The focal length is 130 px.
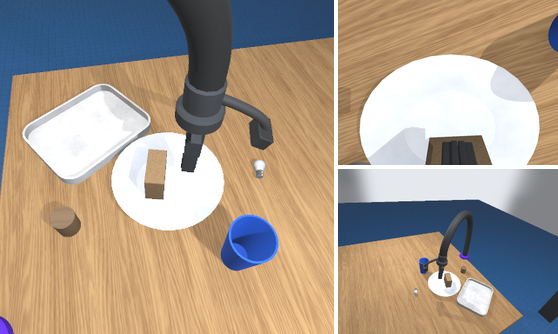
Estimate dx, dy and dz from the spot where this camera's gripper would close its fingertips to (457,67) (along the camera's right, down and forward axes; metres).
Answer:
(0.003, -0.075, 0.030)

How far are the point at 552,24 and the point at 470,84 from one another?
4.28 inches

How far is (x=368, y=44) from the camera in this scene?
15.1 centimetres

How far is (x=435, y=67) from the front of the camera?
0.467 ft

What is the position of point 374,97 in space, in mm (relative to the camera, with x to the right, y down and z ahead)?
(-81, 16, 148)

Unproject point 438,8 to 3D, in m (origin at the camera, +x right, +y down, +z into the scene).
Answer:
(-0.010, -0.077, 0.140)

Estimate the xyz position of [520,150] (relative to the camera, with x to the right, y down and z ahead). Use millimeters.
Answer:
(98, 92, 182)

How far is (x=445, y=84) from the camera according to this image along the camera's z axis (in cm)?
16.0

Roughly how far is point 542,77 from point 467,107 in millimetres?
100

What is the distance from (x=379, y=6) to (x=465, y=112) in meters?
0.156

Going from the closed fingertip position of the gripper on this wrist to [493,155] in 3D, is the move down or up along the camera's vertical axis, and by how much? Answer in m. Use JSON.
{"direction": "down", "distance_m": 0.047}

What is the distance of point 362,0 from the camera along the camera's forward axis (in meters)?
0.137

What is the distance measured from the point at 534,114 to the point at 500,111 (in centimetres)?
3.8

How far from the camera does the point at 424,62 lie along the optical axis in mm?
136

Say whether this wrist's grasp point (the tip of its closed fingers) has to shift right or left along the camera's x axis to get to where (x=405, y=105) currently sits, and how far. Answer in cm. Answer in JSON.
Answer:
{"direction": "left", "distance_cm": 6.0}

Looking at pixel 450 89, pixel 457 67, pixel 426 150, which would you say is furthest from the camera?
pixel 426 150

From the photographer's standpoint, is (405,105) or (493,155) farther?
(493,155)

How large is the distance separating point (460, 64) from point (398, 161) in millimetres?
165

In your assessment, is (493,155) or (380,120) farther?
(493,155)

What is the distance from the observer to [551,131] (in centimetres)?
19.4

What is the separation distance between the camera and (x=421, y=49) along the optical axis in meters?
0.154

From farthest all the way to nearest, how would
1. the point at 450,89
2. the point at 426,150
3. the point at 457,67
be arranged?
1. the point at 426,150
2. the point at 450,89
3. the point at 457,67

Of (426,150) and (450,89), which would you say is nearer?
(450,89)

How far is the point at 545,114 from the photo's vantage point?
18.5 centimetres

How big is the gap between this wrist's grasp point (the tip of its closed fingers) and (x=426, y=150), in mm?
101

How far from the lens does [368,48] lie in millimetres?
153
